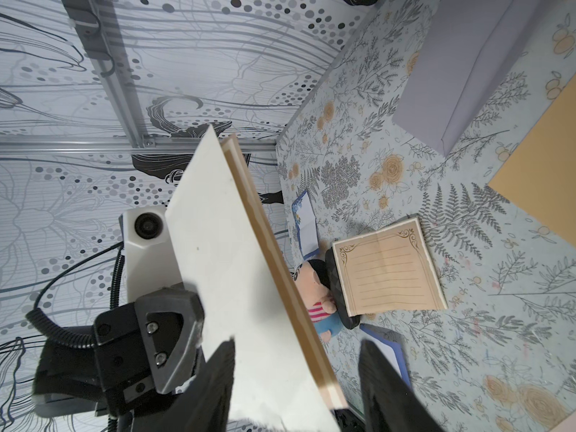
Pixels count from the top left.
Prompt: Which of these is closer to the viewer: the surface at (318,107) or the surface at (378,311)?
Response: The nearer one is the surface at (378,311).

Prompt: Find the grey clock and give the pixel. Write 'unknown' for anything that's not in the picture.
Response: unknown

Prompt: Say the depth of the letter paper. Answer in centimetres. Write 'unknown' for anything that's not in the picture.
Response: The camera is 42.6 cm from the letter paper.

